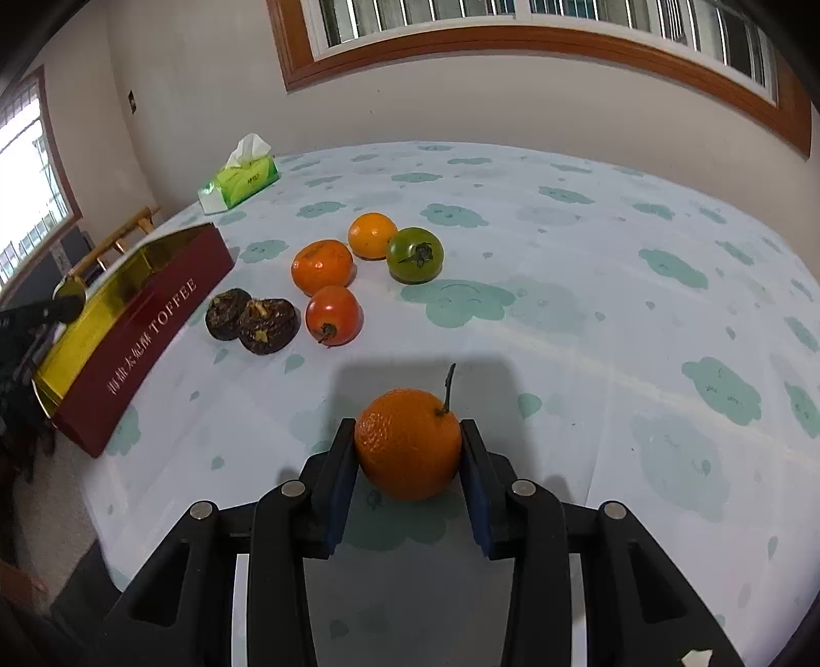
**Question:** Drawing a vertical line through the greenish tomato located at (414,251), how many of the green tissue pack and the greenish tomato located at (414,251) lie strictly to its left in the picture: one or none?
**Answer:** one

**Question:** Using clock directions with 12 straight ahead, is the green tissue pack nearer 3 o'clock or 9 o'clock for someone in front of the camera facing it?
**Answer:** 3 o'clock

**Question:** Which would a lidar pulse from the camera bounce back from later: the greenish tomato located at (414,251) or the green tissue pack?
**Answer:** the green tissue pack

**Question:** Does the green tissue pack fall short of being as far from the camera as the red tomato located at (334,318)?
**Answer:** no

